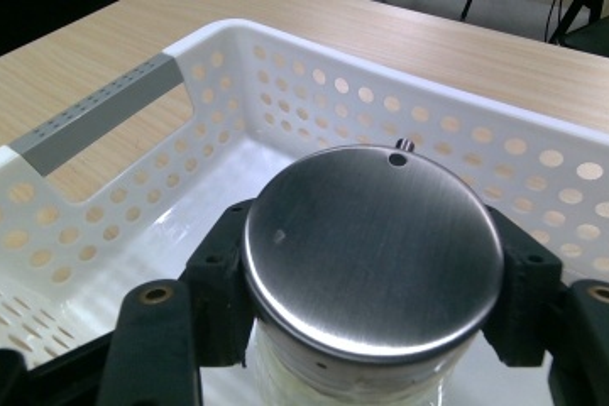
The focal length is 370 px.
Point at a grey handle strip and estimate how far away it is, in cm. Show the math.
Pixel: (95, 119)
Edges: (27, 159), (179, 67)
Apparent size = sqrt((179 - 27)**2 + (159 - 67)**2) = 178 px
Actual size ~ 7.8 cm
Distance from the camera = focal length * actual size / apparent size = 370 * 7.8 / 178 = 16.2 cm
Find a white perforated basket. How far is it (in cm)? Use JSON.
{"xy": [559, 170], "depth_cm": 14.8}
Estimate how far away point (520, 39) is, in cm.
31.8
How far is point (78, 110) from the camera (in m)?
0.157
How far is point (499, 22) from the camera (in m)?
1.637
